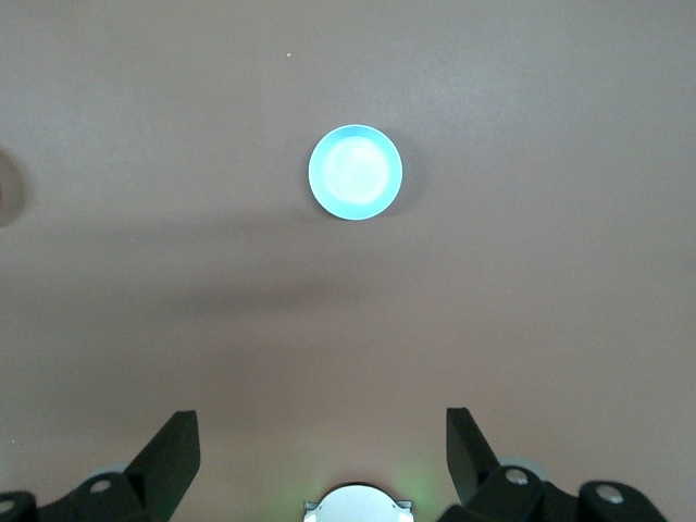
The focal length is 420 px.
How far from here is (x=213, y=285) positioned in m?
0.633

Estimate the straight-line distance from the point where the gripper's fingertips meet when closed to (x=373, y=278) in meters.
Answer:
0.457

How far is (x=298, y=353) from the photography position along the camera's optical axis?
0.656m

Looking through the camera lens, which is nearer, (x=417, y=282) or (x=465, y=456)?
(x=465, y=456)

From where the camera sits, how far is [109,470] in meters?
0.737

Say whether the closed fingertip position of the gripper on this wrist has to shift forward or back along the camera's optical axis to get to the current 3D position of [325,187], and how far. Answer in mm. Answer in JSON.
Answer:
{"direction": "forward", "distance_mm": 412}

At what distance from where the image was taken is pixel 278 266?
0.620 meters

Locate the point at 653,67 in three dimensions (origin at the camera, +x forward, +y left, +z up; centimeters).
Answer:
(52.6, -38.1, 24.6)

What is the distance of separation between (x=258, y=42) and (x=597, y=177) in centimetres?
48.4

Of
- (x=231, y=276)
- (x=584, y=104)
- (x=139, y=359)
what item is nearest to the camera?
(x=584, y=104)

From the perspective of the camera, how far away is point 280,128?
56.8 cm

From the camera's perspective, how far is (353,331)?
0.641 m

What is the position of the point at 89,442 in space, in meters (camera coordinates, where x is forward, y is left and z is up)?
(0.721, 0.451, -0.310)

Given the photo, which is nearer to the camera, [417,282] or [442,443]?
[417,282]

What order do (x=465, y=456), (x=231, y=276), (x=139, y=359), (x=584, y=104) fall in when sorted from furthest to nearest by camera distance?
(x=139, y=359)
(x=231, y=276)
(x=584, y=104)
(x=465, y=456)

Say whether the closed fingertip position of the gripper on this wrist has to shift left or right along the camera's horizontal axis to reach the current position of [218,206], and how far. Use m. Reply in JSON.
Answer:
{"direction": "left", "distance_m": 0.179}

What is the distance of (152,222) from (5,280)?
26.3 centimetres

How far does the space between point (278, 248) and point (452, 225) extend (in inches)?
9.87

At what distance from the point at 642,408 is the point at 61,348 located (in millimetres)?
928

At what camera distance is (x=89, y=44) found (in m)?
0.552

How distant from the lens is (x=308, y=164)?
0.580 m

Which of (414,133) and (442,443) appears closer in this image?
(414,133)

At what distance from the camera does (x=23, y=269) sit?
641 millimetres

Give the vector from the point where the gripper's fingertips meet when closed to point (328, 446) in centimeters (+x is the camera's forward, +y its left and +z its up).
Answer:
(53.4, 2.5, -24.6)

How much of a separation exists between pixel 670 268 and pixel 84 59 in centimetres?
85.7

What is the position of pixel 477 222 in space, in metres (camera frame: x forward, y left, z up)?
(0.589, -0.178, 0.056)

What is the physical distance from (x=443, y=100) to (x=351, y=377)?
16.79 inches
